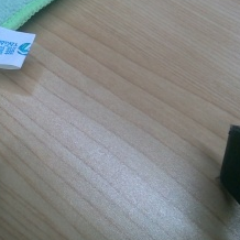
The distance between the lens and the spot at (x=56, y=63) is 5 inches.
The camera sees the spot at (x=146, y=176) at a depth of 4 inches.
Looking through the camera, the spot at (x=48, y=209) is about 3 inches away.
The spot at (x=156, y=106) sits 5 inches from the camera.
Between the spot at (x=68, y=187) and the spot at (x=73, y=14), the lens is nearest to the spot at (x=68, y=187).
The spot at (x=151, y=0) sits 6 inches from the camera.
